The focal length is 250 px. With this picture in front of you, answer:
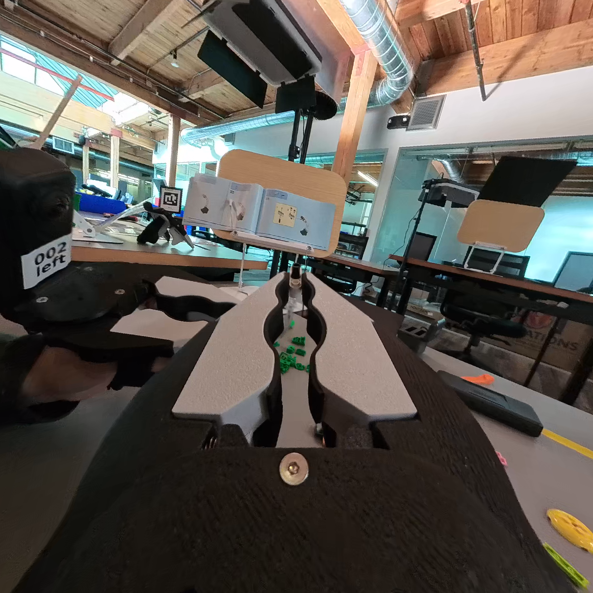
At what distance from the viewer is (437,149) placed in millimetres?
3492

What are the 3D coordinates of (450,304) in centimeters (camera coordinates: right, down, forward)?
(129.1, 6.8, 208.2)

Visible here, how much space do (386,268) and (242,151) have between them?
1594mm

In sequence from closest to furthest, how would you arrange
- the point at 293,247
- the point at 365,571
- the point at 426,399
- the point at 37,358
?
the point at 365,571 < the point at 426,399 < the point at 37,358 < the point at 293,247

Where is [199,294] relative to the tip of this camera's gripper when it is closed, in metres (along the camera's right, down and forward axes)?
(-0.076, 0.012, 0.041)

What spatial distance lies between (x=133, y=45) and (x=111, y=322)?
19.444 ft

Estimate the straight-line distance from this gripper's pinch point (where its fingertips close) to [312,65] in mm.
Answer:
831

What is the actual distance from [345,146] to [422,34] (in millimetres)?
1685

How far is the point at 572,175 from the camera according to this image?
2764mm

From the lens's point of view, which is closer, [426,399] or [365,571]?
[365,571]

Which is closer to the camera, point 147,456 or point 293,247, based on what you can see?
point 147,456

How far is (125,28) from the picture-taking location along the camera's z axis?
387.9 cm

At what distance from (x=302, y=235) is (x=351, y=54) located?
3.32 metres

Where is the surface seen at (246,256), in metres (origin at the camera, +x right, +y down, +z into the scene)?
(-0.189, -0.150, 0.931)

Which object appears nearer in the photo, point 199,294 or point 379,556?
point 379,556

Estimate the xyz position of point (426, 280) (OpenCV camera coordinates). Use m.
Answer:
(0.840, -0.105, 1.612)

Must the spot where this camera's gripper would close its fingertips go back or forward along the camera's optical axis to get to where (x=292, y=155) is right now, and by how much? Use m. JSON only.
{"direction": "forward", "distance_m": 0.691}

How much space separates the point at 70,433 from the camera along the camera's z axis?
0.683 ft

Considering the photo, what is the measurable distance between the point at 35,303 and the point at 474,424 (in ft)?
0.77

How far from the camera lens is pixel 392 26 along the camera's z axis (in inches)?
84.33

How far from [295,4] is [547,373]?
4241 mm

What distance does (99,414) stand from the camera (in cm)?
23.3

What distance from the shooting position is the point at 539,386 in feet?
7.47

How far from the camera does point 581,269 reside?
173.8 centimetres

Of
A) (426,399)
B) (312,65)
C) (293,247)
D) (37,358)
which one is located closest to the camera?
(426,399)

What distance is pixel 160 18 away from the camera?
319.5 centimetres

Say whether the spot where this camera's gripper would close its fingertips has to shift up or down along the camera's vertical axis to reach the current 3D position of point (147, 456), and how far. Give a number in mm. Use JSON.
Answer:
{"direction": "down", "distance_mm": 49}
